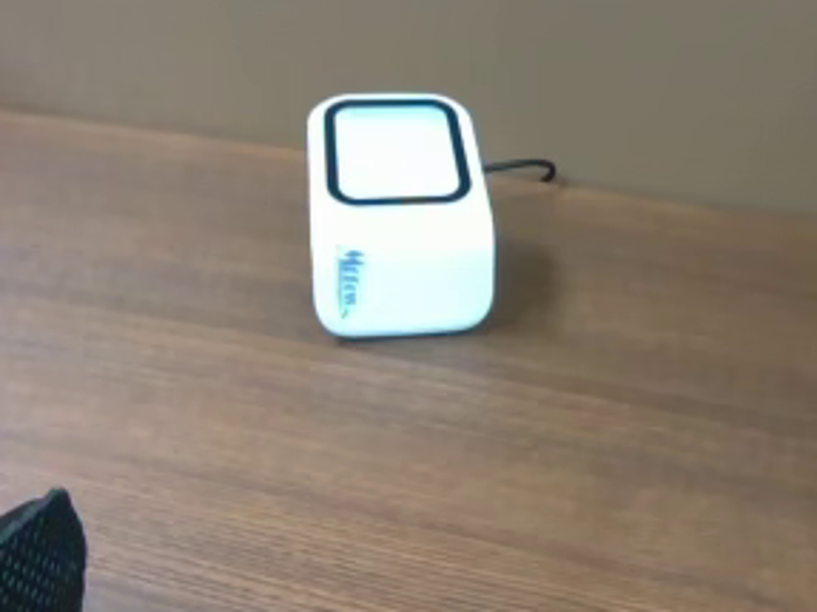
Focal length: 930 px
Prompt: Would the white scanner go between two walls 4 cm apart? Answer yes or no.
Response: no

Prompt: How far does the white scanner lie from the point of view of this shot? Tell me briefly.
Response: Relative to the camera, the white scanner sits at a depth of 44.8 cm.

